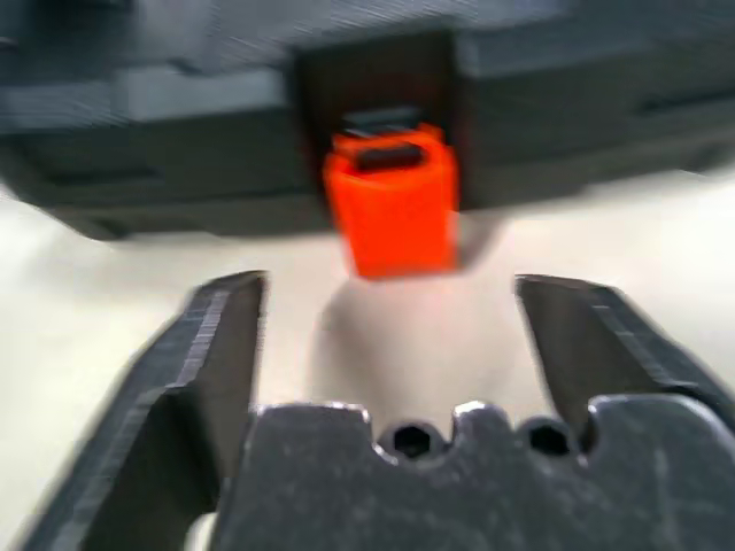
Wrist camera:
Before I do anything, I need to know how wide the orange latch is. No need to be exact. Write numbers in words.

Three centimetres

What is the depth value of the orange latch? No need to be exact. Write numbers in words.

Ten centimetres

